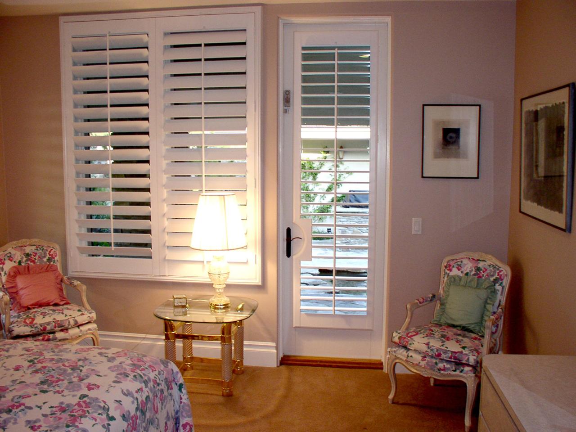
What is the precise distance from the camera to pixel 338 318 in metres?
3.56

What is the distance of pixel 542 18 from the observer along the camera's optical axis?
2.74m

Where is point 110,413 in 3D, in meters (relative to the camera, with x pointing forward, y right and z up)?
(1.71, -0.65, -0.72)

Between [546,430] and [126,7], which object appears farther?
[126,7]

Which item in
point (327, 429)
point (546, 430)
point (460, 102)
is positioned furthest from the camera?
point (460, 102)

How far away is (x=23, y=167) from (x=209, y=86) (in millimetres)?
1690

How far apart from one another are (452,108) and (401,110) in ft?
1.15

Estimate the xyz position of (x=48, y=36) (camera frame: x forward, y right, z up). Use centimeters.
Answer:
(362, -185, 139)

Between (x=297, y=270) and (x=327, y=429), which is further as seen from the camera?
(x=297, y=270)

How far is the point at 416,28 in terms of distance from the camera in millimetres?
3250

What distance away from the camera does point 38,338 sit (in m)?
3.09

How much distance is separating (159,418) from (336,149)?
2.16 metres

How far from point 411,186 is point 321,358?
148 centimetres

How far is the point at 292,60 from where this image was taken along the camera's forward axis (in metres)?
3.46

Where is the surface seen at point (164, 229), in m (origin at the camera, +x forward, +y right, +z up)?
(3.55, -0.94, -0.10)

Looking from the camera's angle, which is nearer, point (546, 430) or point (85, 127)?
point (546, 430)

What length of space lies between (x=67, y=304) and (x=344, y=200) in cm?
215

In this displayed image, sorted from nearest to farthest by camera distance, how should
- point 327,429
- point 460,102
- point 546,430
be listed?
1. point 546,430
2. point 327,429
3. point 460,102

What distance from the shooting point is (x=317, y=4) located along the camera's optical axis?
331 cm

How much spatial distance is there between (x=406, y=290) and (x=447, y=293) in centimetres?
40

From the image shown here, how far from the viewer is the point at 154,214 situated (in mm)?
3539

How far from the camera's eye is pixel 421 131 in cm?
331

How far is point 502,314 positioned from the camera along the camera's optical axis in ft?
9.34
